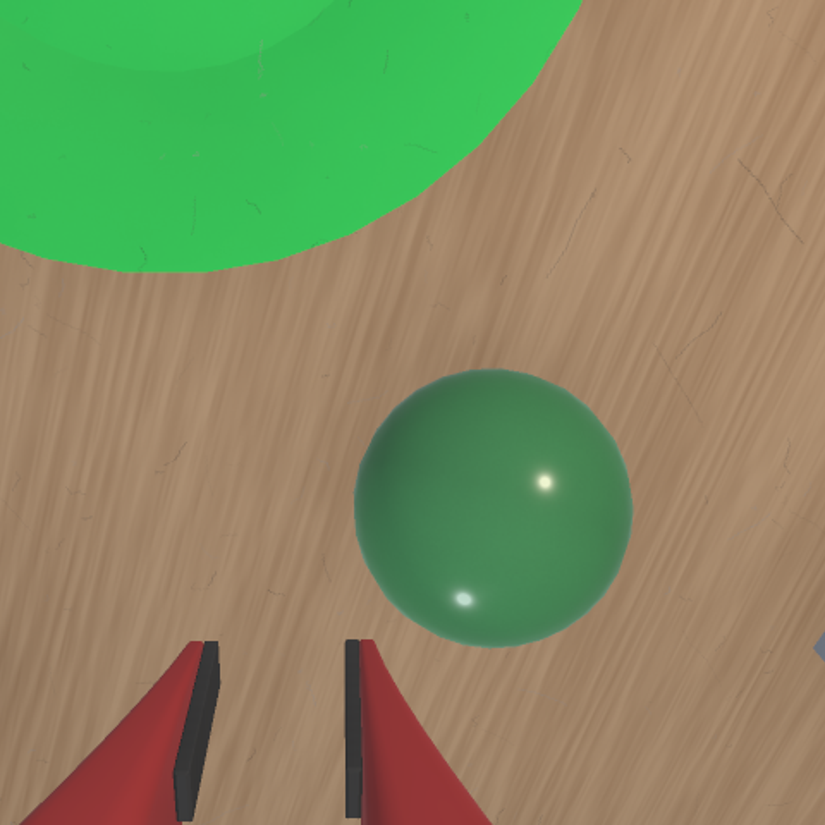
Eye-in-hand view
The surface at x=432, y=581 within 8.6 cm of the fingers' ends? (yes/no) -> yes
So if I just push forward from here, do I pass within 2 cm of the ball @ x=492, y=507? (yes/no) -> no
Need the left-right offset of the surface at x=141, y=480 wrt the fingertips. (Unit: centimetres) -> left 4.5
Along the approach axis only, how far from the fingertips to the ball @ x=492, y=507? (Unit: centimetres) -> 3.5
